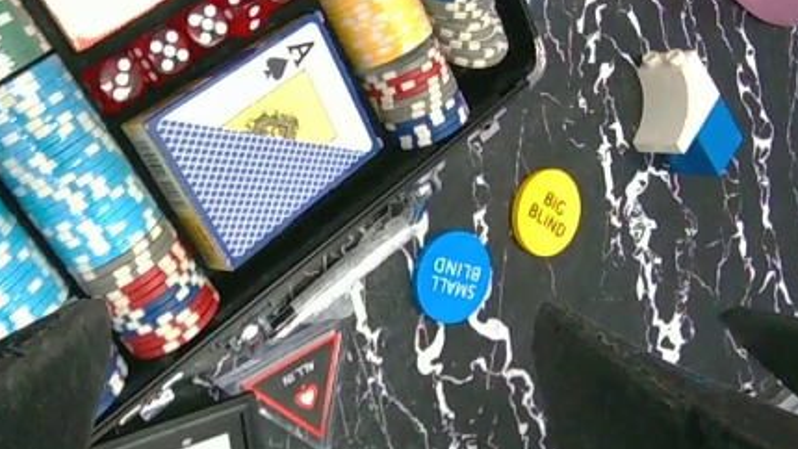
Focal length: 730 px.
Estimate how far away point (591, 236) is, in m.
0.446
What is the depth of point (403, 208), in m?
0.370
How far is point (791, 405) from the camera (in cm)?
59.1
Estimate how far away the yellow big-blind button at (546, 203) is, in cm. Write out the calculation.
Physical size ≈ 5.0 cm
Edges: (546, 169), (546, 256)
Size in the image = 256 - 169 = 87 px
Distance = focal length · physical size / size in the image = 730 · 5.0 / 87 = 42.0 cm
